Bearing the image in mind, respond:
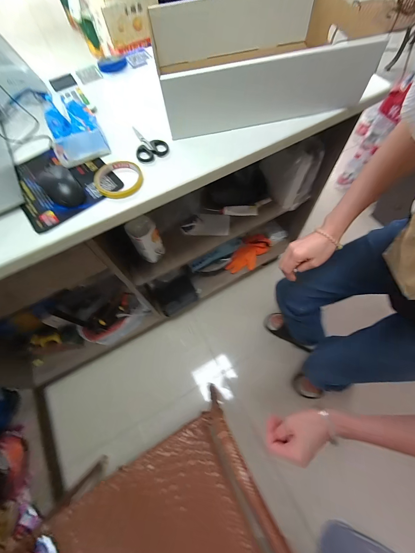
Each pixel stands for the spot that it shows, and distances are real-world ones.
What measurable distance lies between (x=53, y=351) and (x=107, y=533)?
61.5 centimetres

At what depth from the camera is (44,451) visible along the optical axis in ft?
2.636

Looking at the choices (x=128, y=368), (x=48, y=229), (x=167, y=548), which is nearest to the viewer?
(x=48, y=229)

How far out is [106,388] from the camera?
104.6 centimetres

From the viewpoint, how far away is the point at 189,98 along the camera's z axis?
0.423m

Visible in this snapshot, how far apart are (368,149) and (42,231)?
1.390 m

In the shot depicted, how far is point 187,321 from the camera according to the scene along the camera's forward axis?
1351mm

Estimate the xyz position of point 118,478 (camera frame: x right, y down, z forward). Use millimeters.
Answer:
(-210, 477, 540)

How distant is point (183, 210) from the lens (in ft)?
2.618

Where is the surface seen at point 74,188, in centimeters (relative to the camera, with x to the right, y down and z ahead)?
(-24.0, -15.9, 41.3)

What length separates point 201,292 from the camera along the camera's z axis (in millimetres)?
1042

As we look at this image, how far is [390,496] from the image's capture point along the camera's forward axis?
3.395 feet

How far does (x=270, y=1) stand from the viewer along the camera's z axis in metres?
0.546

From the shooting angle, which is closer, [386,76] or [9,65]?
[9,65]

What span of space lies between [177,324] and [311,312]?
0.818 meters

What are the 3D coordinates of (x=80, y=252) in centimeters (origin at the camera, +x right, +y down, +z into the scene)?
(-26.2, -5.0, 47.2)

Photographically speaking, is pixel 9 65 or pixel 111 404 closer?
pixel 9 65

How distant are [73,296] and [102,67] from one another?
0.721 metres

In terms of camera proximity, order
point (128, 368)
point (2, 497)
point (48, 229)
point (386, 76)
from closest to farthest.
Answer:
point (48, 229)
point (2, 497)
point (128, 368)
point (386, 76)

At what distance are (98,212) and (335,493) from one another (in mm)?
1494

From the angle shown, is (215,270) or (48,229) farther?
(215,270)

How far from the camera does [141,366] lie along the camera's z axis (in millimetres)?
1169

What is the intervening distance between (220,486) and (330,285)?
55.0 centimetres
